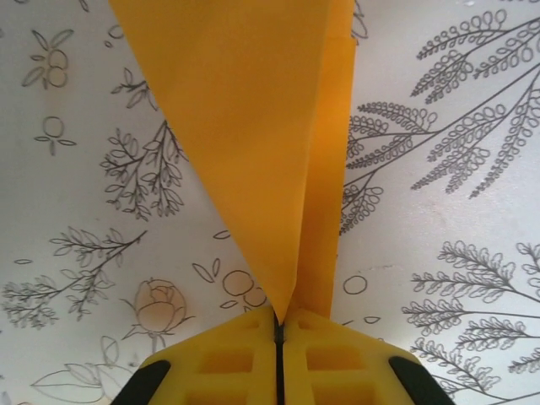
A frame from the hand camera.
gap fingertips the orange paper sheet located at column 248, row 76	0.066 m.
